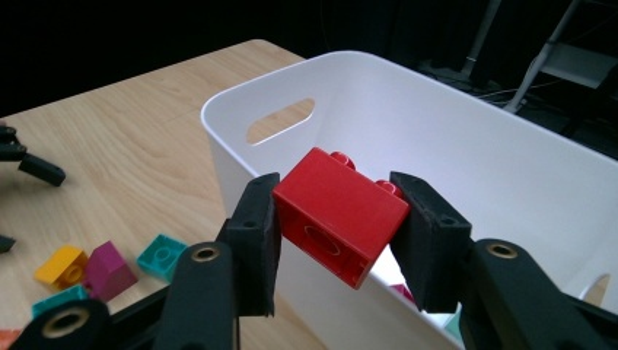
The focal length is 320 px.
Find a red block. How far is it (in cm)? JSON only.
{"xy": [341, 212], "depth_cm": 8.6}
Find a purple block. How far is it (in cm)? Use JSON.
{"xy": [110, 277], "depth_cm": 25.1}
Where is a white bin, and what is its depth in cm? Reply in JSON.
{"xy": [528, 184], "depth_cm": 24.4}
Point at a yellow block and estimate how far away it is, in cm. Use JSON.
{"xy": [60, 273], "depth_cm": 24.9}
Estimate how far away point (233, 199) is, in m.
0.232
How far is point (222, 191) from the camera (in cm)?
25.0
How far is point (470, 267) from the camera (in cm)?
7.0
